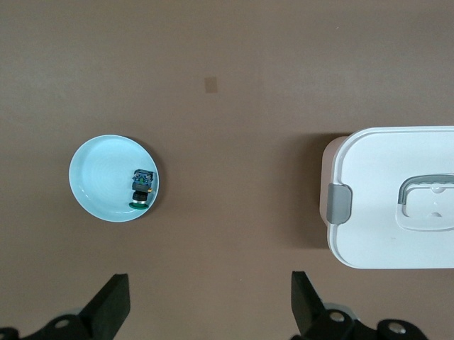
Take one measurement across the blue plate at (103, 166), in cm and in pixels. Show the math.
Physical size ≈ 18.2 cm
Opposite edges: (113, 135), (113, 221)
Apparent size = 221 - 135 = 86 px
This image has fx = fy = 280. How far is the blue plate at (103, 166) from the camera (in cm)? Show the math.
Distance = focal length × physical size / apparent size = 280 × 18.2 / 86 = 59.3 cm
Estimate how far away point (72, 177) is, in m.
0.566
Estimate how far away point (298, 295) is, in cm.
13.1
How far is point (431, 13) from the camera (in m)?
0.516
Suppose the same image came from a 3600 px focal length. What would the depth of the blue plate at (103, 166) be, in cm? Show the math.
Distance = focal length × physical size / apparent size = 3600 × 18.2 / 86 = 761.9 cm
